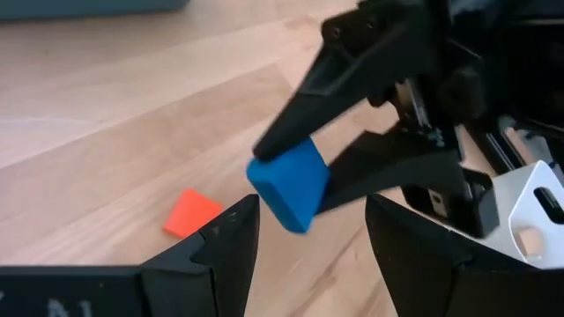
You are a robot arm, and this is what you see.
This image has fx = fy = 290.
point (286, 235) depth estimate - 23 cm
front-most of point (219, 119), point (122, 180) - point (122, 180)
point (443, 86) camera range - 13 cm
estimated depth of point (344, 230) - 26 cm
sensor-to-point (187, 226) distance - 18 cm
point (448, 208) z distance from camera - 16 cm
